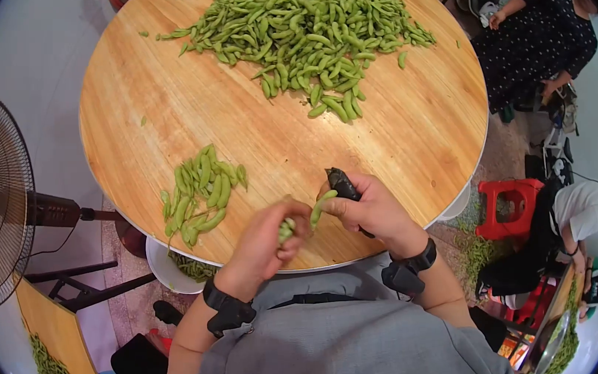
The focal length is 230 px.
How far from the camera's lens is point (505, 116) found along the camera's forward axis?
1286 mm

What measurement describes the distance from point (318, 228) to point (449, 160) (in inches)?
11.64

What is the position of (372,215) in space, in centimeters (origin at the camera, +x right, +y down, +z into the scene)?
(8.3, 3.2, 24.6)

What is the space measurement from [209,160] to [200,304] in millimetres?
219

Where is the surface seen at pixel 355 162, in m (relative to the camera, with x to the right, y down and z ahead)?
(0.092, -0.040, 0.362)

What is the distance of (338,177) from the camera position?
0.259m

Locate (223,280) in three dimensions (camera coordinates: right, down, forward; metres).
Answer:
(-0.093, 0.115, 0.254)

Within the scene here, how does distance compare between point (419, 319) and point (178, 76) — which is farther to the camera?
point (178, 76)

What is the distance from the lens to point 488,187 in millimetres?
1107

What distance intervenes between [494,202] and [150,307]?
2.198m

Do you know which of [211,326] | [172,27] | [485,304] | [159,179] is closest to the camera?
[211,326]

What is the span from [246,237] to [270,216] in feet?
0.125

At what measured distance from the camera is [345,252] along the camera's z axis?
0.342 metres

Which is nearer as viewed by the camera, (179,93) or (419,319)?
(419,319)

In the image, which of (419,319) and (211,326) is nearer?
(419,319)

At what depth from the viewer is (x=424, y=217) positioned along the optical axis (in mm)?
358

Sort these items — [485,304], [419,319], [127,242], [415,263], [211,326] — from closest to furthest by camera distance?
[419,319]
[211,326]
[415,263]
[127,242]
[485,304]

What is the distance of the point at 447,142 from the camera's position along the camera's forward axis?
1.262ft

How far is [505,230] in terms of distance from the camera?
37.59 inches

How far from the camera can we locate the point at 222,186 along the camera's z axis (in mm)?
333

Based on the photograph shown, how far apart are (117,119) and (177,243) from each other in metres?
0.292

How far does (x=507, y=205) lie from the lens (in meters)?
1.192

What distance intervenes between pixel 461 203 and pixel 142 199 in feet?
3.793
